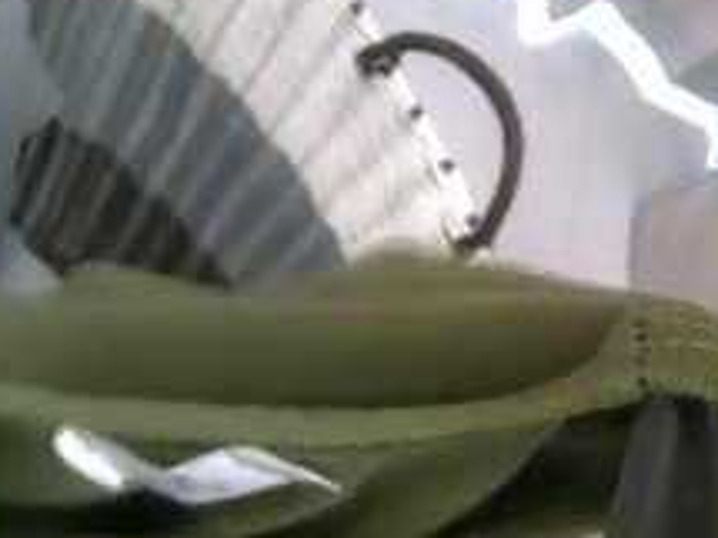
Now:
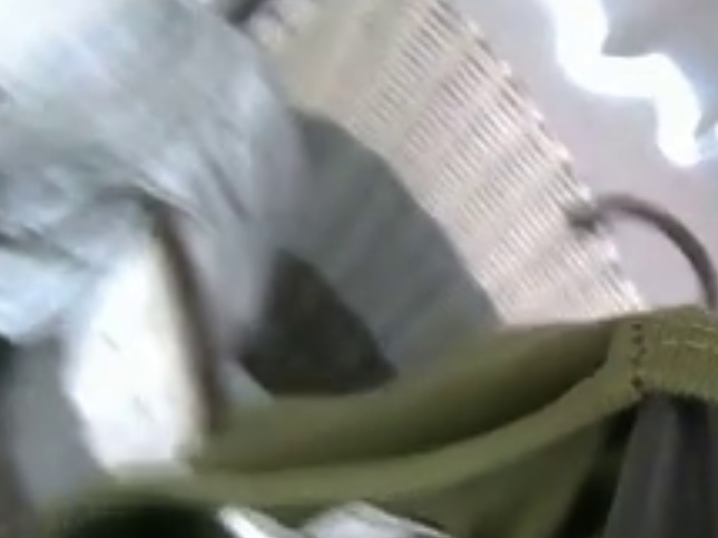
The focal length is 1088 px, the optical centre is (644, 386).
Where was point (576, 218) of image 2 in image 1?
[366, 60]
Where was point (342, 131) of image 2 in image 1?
out of view
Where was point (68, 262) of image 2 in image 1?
out of view
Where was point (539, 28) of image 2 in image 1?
out of view
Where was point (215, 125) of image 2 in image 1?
out of view
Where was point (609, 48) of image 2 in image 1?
out of view
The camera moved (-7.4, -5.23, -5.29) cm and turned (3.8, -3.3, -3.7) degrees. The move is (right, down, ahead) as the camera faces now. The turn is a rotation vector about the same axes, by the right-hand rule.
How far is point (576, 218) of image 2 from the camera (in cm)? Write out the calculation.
In image 1: (366, 60)
Lens distortion: small
Corrected for the turn = (366, 60) rotated by (-3.8, 3.3, 3.7) degrees = (455, 126)
Parallax in x = 455 − 576 = -121 px
Pixels from centre = 455 − 644 = -189 px
Depth = (focal length × move right − pixels from centre × move ahead) / parallax = (1088 × (-7.4) − (-189) × (-5.29)) / (-121) = (-8051.2 − 999.81) / (-121) = -9051.01 / (-121) = 74.8 cm
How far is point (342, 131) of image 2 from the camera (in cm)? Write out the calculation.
In image 1: out of view, so can't triangulate
Depth by eye ≈ 81.1 cm
